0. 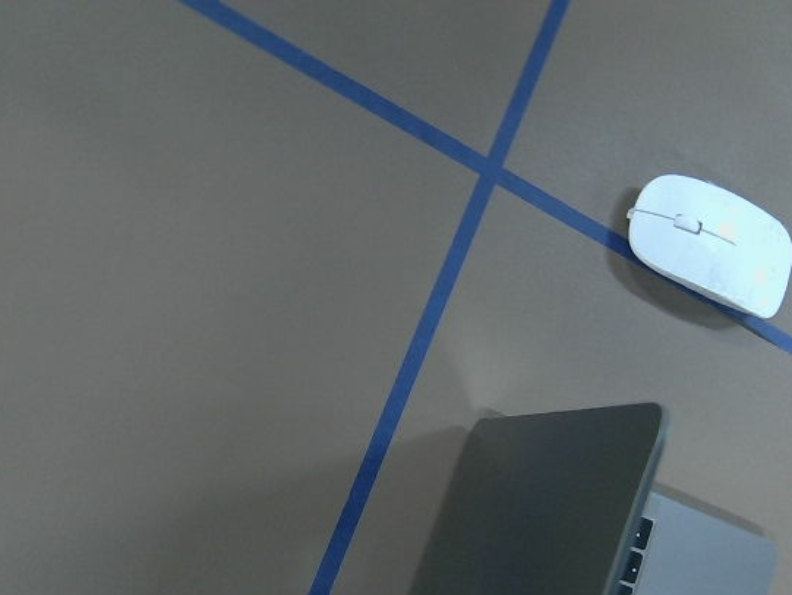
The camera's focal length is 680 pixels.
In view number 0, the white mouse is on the right.
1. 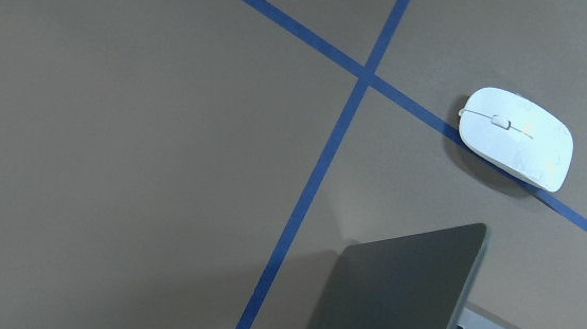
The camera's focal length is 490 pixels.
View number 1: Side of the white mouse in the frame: right.
